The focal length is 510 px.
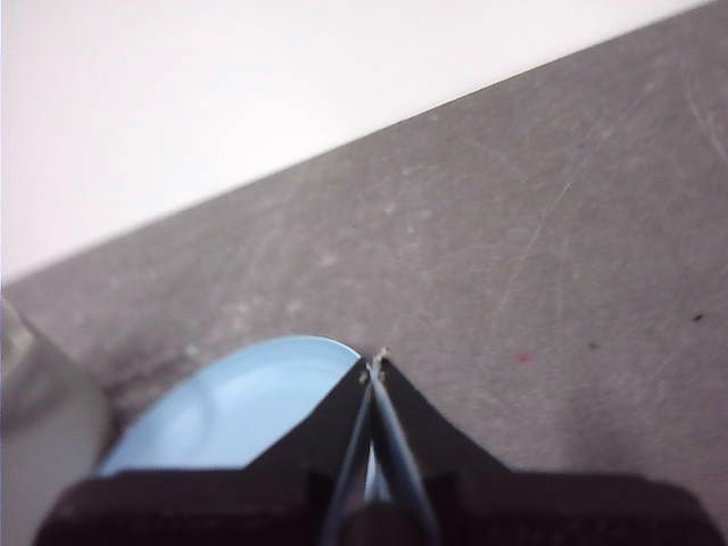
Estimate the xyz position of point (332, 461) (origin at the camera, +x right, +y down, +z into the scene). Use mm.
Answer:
(-6, 30, 80)

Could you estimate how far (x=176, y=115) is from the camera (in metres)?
0.766

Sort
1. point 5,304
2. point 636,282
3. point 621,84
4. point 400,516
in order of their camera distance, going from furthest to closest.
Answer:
point 621,84
point 5,304
point 636,282
point 400,516

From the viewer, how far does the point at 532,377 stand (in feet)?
0.911

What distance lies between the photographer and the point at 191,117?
30.20 inches

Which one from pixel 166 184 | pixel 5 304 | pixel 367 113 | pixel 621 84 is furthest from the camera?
pixel 166 184

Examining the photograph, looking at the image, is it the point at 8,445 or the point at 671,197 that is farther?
the point at 671,197

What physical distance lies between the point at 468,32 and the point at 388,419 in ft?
2.243

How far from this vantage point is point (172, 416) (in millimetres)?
359

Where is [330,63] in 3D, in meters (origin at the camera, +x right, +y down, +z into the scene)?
(-0.059, -0.288, 0.710)

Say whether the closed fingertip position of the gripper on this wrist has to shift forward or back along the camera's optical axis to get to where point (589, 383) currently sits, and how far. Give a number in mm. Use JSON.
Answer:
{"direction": "forward", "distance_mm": 126}

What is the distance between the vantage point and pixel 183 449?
34.6 cm

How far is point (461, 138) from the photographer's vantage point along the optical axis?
596mm

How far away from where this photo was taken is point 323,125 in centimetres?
76.2

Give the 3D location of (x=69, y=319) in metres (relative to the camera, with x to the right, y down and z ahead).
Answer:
(-0.385, 0.061, 0.655)

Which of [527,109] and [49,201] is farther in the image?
[49,201]

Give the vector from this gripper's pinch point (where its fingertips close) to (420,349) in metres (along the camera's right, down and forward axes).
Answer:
(0.031, 0.025, 0.199)

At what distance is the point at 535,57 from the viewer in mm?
691

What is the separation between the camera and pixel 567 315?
30.3 centimetres

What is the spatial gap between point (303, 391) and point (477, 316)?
0.125 metres

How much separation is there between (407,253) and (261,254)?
0.203 metres

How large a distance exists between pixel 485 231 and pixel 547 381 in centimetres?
16.8

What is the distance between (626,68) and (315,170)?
0.403 meters

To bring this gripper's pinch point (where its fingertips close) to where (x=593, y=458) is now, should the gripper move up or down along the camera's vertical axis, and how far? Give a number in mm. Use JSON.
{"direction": "down", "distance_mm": 57}

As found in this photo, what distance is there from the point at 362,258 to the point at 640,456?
28.7 centimetres

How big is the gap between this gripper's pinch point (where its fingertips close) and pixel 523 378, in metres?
0.171
